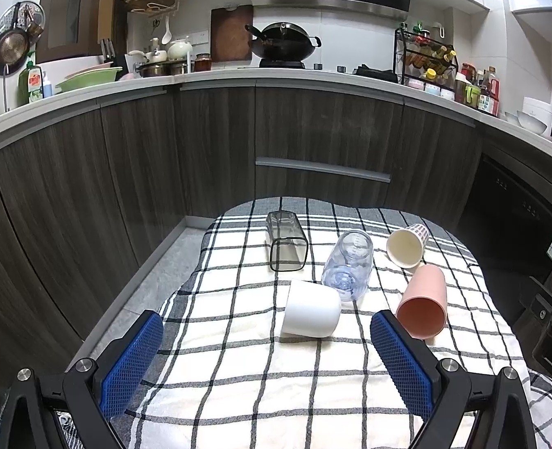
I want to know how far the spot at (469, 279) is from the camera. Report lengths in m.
About 0.394 metres.
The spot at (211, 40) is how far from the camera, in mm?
About 1254 millimetres.
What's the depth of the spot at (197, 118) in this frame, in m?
About 1.024 metres.
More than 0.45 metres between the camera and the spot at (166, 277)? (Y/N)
Y.
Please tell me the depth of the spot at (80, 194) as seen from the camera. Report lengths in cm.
About 58.2 centimetres.
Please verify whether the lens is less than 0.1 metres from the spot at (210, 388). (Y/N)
N.
